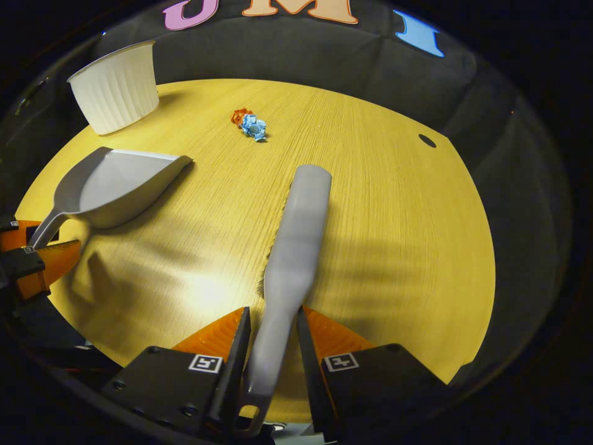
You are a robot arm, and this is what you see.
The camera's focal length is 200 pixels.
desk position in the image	(402,247)
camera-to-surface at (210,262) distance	18 cm
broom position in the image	(293,247)
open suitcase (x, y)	No open suitcase visible
